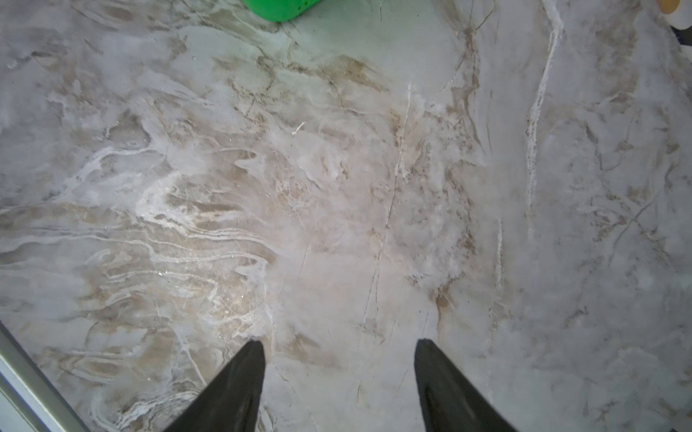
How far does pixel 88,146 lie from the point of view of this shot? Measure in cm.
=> 21.5
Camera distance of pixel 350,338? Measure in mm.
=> 240
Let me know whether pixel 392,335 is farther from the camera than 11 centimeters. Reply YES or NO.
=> YES.
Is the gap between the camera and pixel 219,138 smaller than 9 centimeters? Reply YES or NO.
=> NO.
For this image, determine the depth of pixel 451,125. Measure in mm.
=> 245
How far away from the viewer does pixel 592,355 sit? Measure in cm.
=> 26.5
